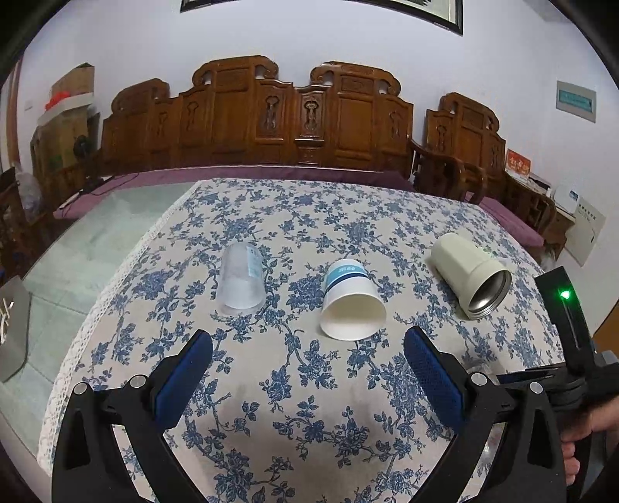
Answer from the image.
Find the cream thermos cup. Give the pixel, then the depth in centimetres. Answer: (470, 279), 26cm
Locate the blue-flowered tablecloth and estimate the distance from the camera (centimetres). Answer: (294, 395), 20cm
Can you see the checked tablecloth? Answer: No
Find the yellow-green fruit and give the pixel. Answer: No yellow-green fruit visible
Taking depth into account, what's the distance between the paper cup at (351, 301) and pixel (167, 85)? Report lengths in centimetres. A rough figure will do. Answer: 166
